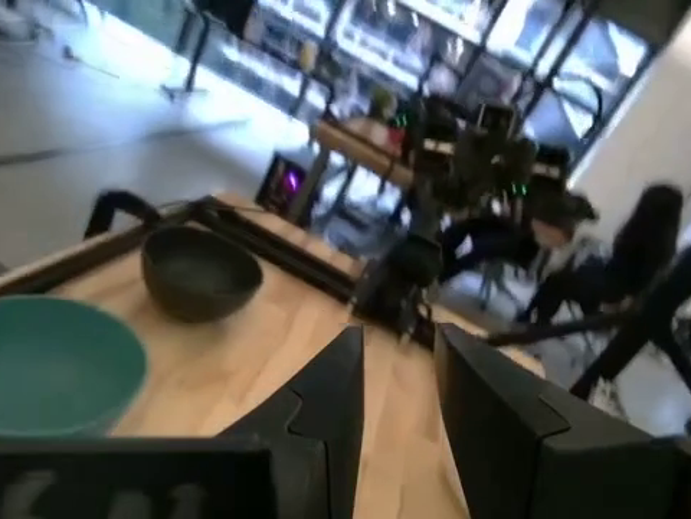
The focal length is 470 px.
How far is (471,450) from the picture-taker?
0.263 feet

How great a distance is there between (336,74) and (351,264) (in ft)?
12.18

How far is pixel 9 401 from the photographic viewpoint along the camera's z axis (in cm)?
37.4

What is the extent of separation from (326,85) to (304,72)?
23.5 centimetres

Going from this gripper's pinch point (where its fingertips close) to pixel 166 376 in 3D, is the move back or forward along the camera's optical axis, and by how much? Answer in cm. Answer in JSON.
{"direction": "forward", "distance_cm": 38.2}

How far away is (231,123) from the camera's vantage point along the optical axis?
435.0cm

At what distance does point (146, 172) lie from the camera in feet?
9.03

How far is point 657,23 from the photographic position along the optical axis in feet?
12.55

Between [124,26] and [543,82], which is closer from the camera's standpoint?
[543,82]

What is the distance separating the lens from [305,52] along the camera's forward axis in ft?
13.85

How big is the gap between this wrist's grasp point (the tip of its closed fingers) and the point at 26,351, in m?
0.41

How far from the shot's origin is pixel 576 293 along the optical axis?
2588 millimetres

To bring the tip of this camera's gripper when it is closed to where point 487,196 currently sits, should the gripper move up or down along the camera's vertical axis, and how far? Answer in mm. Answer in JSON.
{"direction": "up", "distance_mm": 104}

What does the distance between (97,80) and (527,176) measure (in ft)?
12.92

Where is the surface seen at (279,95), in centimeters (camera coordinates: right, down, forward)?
(-66.0, -165.0, 473.2)

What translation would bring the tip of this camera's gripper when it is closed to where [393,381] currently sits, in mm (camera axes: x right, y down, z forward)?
(58, 156, 565)

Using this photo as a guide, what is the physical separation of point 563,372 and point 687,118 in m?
2.55

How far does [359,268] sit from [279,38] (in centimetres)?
391.5

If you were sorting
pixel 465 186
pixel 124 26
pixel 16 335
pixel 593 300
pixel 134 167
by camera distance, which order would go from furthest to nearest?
pixel 124 26 > pixel 134 167 > pixel 593 300 > pixel 465 186 > pixel 16 335

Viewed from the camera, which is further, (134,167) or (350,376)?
(134,167)

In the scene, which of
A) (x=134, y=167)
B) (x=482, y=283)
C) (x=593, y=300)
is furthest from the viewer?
(x=482, y=283)

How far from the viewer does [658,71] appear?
383.9 centimetres

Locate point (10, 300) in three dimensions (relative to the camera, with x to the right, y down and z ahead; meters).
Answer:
(-0.278, 0.034, 0.388)

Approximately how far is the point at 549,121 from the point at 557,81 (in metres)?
0.35

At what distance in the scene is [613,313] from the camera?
718 millimetres

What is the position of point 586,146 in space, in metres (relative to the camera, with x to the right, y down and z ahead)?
(2.184, -1.023, 4.166)

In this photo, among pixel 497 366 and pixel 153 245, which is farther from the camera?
pixel 153 245
